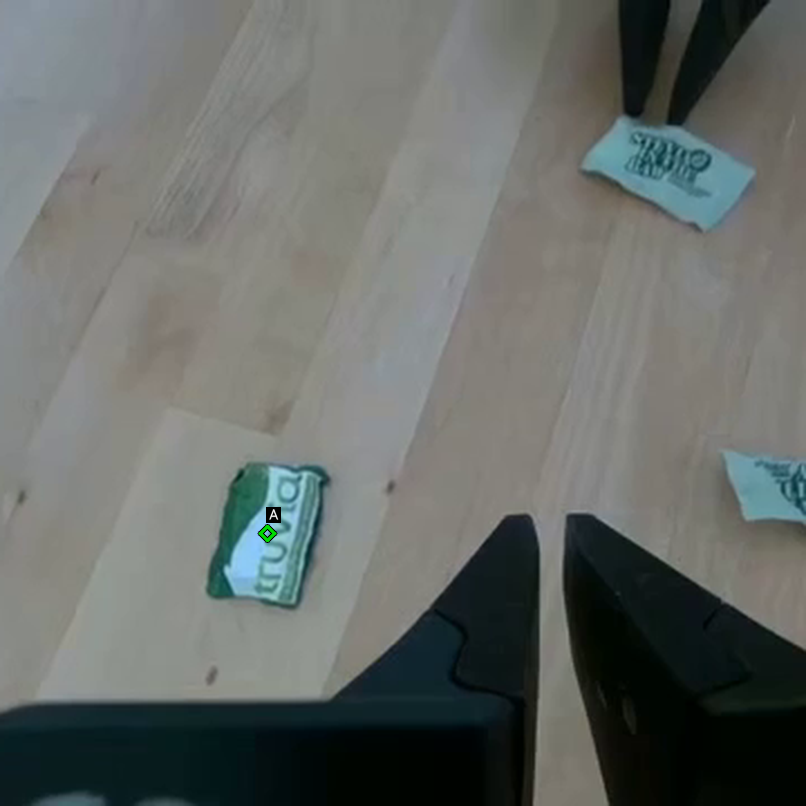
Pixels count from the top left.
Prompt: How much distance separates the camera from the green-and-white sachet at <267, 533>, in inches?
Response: 9.4

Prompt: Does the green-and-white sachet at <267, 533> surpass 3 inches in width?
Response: No.

